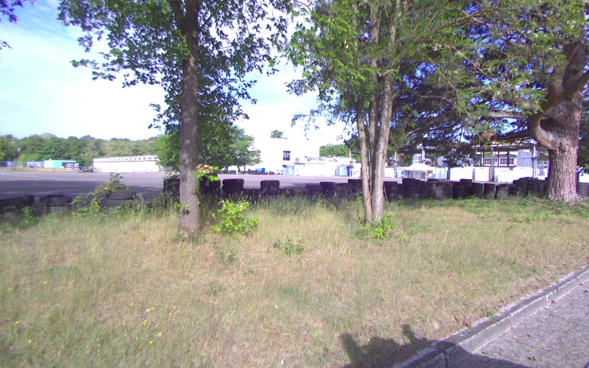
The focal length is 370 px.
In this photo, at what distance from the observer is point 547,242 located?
658cm

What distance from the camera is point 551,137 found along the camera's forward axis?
14.0 metres

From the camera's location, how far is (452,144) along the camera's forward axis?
67.5 feet

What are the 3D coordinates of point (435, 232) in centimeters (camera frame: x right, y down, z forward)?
(275, 91, 727)

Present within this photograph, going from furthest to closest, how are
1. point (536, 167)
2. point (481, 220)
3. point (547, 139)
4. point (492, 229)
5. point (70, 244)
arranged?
point (536, 167), point (547, 139), point (481, 220), point (492, 229), point (70, 244)

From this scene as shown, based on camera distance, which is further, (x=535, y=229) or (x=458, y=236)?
(x=535, y=229)

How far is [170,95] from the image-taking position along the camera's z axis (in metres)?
6.05

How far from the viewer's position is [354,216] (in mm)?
8498

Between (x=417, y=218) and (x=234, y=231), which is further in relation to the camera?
(x=417, y=218)

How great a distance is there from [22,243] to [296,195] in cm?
636

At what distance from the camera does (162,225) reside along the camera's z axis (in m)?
7.08

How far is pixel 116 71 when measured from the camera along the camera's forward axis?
5659mm

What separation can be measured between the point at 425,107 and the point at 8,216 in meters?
12.4

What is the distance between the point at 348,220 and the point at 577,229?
5264mm

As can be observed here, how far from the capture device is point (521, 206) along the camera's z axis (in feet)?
40.7

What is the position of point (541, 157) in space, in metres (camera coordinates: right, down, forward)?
(11.78, -1.24, 17.57)

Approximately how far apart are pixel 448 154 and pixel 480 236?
15116 millimetres

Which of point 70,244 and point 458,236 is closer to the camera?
point 70,244

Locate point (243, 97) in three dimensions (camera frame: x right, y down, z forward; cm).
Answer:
(-98, -161, 721)

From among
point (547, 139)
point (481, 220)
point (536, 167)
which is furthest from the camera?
point (536, 167)

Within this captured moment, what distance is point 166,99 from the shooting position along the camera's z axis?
5875 millimetres

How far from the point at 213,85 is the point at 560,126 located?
1386cm

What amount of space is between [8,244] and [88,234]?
1.06 meters
